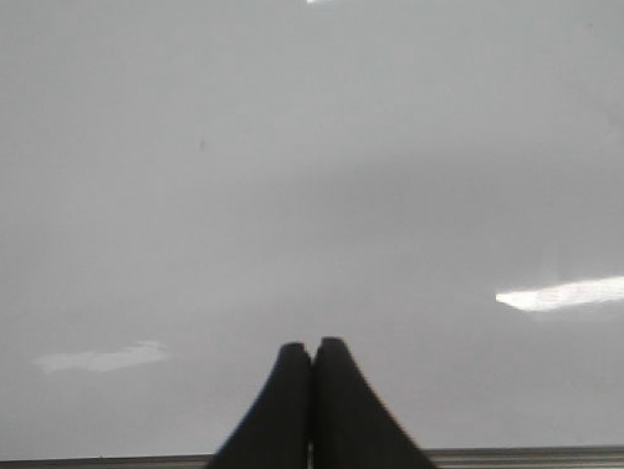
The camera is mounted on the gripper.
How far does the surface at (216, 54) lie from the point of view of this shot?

Approx. 11.7 in

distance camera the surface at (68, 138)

Approx. 12.5 in

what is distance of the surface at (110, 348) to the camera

Approx. 12.1 in

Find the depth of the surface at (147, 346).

Approx. 11.9 in

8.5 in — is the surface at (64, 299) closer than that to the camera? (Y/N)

N

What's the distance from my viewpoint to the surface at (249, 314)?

Approx. 11.5 in

